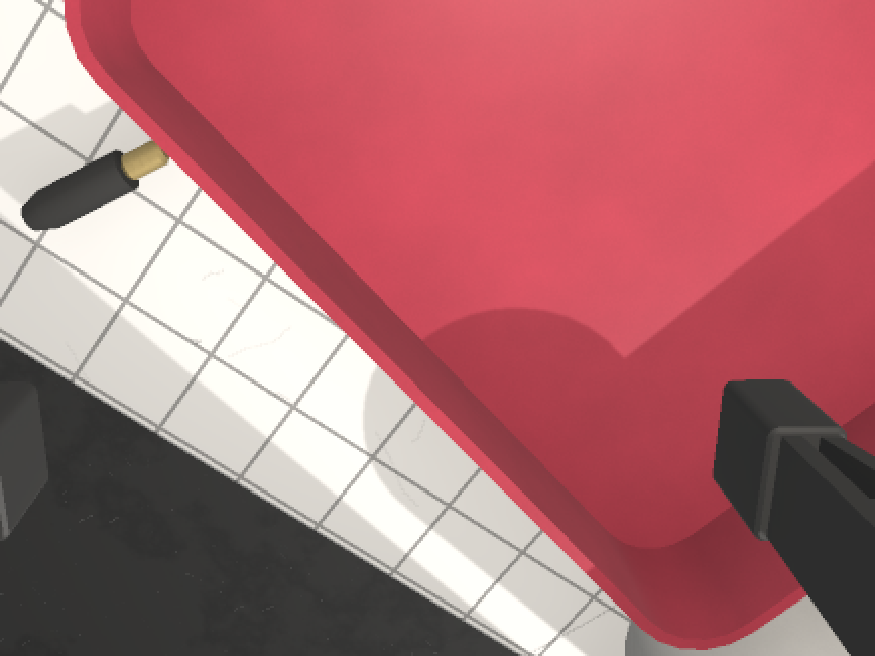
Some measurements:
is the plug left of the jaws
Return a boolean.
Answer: True
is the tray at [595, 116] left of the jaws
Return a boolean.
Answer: False
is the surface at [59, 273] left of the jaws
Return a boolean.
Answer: True
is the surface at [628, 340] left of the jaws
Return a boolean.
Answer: False
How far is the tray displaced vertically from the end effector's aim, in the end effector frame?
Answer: 3 centimeters up
